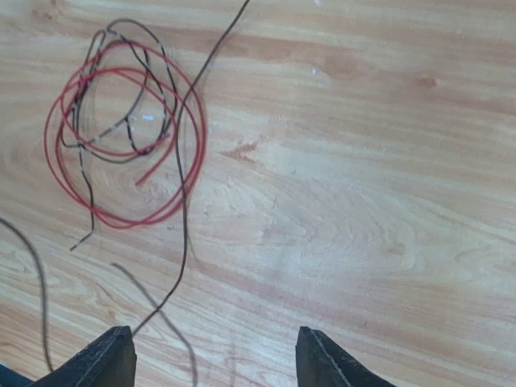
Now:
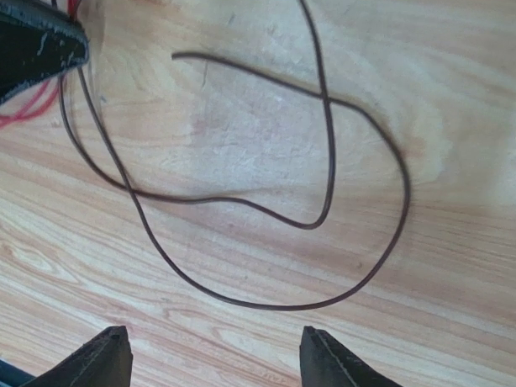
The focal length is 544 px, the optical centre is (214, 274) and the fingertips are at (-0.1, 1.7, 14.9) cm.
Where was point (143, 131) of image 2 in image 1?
[229, 234]
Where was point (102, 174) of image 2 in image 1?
[199, 262]
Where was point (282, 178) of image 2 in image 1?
[317, 266]
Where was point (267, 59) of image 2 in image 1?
[313, 195]
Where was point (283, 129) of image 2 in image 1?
[320, 235]
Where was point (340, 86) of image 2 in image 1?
[356, 212]
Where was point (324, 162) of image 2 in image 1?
[345, 256]
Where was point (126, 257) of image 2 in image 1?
[203, 319]
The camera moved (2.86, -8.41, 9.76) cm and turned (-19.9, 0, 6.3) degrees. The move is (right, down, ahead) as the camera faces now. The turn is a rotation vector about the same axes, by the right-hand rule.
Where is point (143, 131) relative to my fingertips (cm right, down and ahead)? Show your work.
Match in image 1: (229, 234)
Lens distortion: small
With the camera's turn undone = (229, 234) rotated by (19.9, 0, -6.3) degrees = (214, 29)
Disparity in y = 29 - 131 = -102 px
Pixels from centre = 29 - 274 = -245 px
Depth = (focal length * move down - pixels from centre * move ahead) / disparity = (544 * (-8.41) - (-245) * 9.76) / (-102) = (-4575.04 - (-2391.2)) / (-102) = -2183.84 / (-102) = 21.4 cm
Right of the camera = (x - centre x) * depth / focal length = (143 - 214) * 21.4 / 544 = -2.8 cm
Down from the camera = (y - centre y) * depth / focal length = (131 - 274) * 21.4 / 544 = -5.6 cm
Offset = (right, down, depth) - fingertips = (-2.8, -5.6, 21.4) - (-0.1, 1.7, 14.9) = (-2.7, -7.3, 6.5) cm
Would closing now pinch that exact spot? no
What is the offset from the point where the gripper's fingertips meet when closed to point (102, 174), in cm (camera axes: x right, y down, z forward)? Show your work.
Match in image 1: (199, 262)
Lens distortion: small
With the camera's turn undone = (199, 262) rotated by (19.9, 0, -6.3) degrees = (186, 66)
Disparity in y = 66 - 174 = -108 px
Pixels from centre = 66 - 274 = -208 px
Depth = (focal length * move down - pixels from centre * move ahead) / disparity = (544 * (-8.41) - (-208) * 9.76) / (-108) = (-4575.04 - (-2030.08)) / (-108) = -2544.96 / (-108) = 23.6 cm
Right of the camera = (x - centre x) * depth / focal length = (102 - 214) * 23.6 / 544 = -4.9 cm
Down from the camera = (y - centre y) * depth / focal length = (174 - 274) * 23.6 / 544 = -4.3 cm
Offset = (right, down, depth) - fingertips = (-4.9, -4.3, 23.6) - (-0.1, 1.7, 14.9) = (-4.8, -6.0, 8.7) cm
Would closing now pinch that exact spot? no
